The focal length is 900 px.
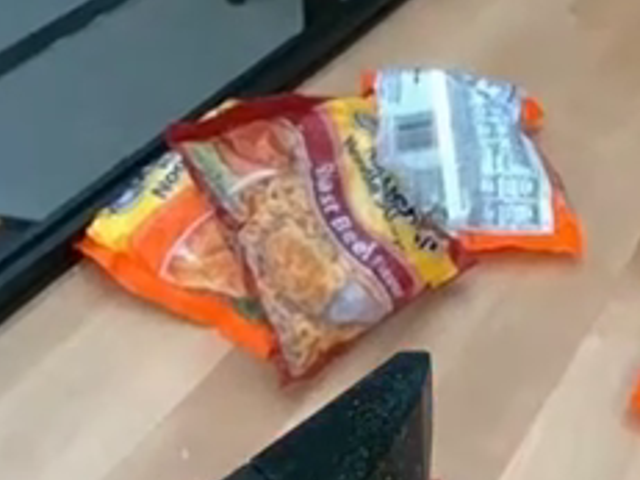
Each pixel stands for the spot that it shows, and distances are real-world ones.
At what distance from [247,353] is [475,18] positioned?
33.6 cm

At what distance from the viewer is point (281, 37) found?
6.984 ft

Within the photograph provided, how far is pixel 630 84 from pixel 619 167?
93 millimetres

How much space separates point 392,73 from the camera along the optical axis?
1.778ft

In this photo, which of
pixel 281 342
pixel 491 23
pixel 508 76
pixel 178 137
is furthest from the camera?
pixel 491 23

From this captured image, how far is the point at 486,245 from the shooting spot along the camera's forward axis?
18.58 inches

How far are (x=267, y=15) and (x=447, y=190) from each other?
5.881 feet

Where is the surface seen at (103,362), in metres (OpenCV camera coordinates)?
(-0.096, 0.056, 0.439)

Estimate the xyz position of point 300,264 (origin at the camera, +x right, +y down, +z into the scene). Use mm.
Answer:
(-7, 11, 417)

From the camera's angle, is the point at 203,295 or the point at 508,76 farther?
the point at 508,76

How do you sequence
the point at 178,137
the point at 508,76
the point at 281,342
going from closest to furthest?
the point at 281,342, the point at 178,137, the point at 508,76

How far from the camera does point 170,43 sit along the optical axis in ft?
6.933

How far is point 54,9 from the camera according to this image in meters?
2.214

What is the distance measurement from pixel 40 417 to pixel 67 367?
2.7 cm

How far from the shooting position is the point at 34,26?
2.160m

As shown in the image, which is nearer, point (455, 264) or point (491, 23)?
point (455, 264)

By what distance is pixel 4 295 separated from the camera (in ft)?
1.501

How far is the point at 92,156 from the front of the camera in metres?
1.848

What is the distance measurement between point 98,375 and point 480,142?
0.756 feet

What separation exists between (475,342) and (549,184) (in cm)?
10.8

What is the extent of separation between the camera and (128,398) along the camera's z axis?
0.425 m

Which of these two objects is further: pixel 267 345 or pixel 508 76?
pixel 508 76

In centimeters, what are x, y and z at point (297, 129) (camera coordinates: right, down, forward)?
(-0.9, -5.5, 45.2)
